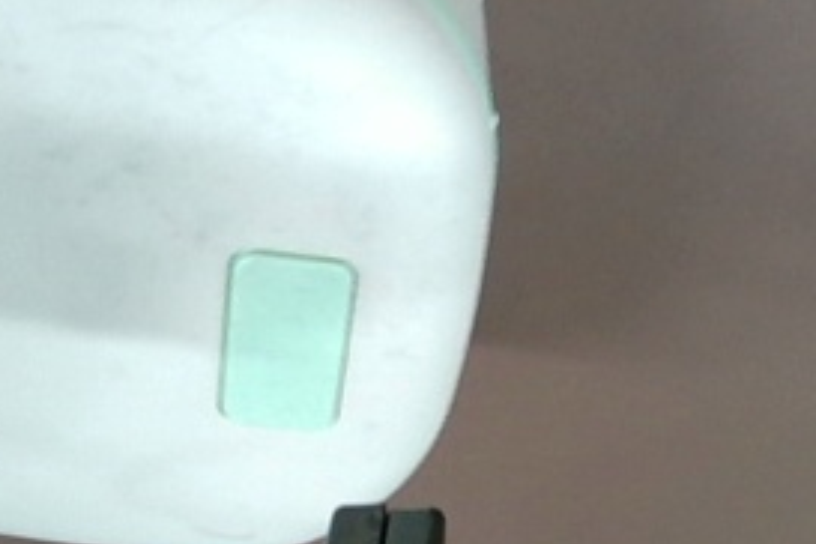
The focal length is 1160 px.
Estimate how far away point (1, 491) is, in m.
0.260
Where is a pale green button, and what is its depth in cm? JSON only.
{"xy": [288, 303], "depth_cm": 23.7}
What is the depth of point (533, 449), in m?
0.485
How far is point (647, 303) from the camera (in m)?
0.451
